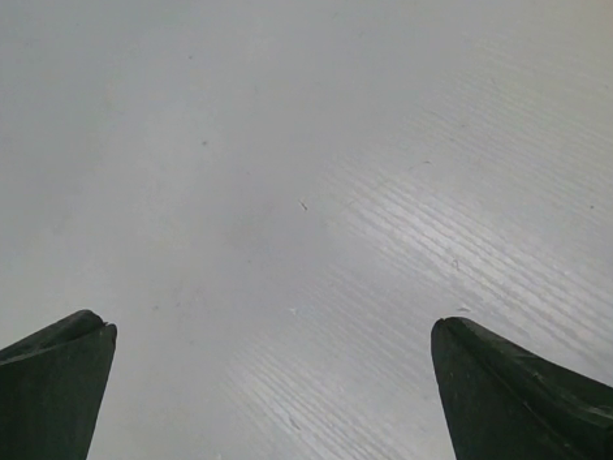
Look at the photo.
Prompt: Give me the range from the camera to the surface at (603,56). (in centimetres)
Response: Around 28.2 centimetres.

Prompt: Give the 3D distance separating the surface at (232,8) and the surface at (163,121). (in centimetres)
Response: Around 9.2 centimetres.

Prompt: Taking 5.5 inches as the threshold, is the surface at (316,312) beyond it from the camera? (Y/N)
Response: Y.

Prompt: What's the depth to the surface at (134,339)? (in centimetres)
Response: Around 36.2 centimetres.

